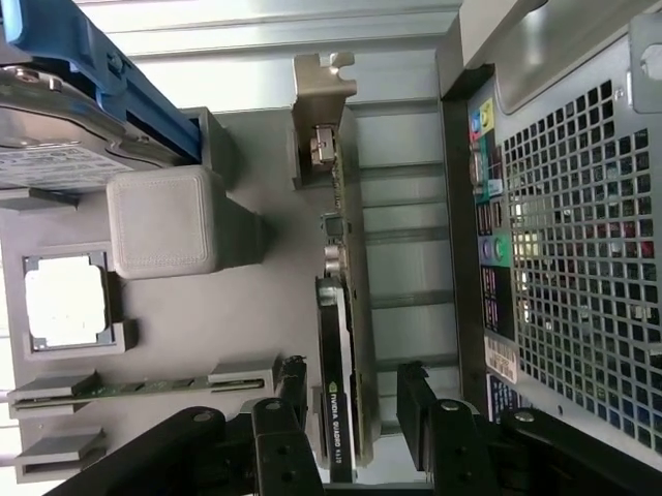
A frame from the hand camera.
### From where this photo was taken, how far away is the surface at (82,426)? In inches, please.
The camera sees the surface at (82,426) at a depth of 9.5 inches.

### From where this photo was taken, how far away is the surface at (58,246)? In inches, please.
The camera sees the surface at (58,246) at a depth of 9.0 inches.

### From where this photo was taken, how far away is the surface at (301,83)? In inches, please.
The camera sees the surface at (301,83) at a depth of 4.9 inches.

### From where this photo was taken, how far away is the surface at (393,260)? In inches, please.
The camera sees the surface at (393,260) at a depth of 9.9 inches.

